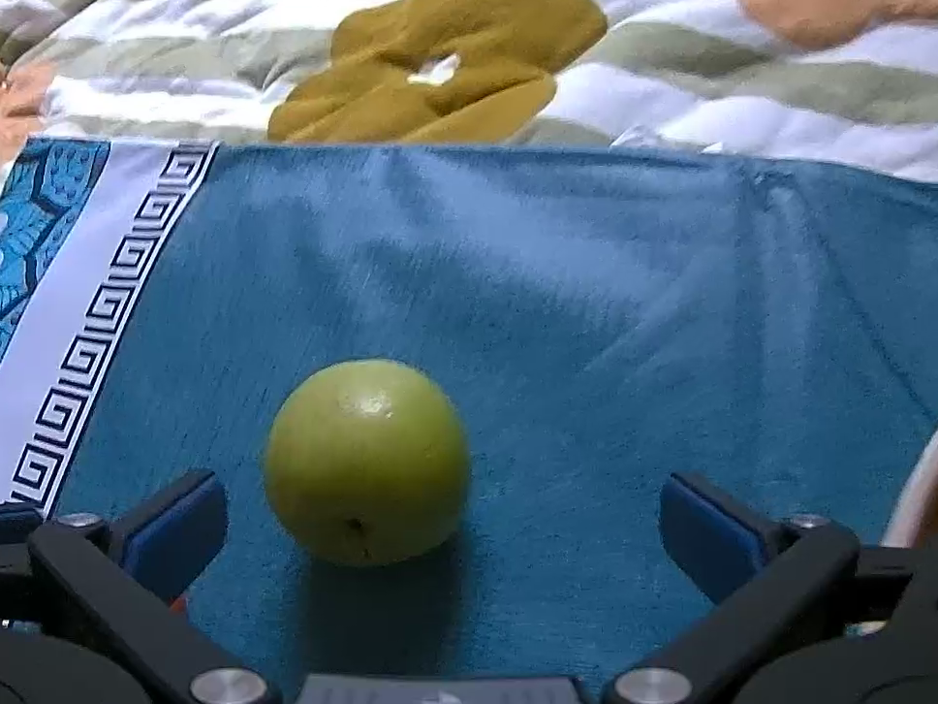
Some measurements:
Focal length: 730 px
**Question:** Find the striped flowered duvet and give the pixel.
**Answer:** column 478, row 3

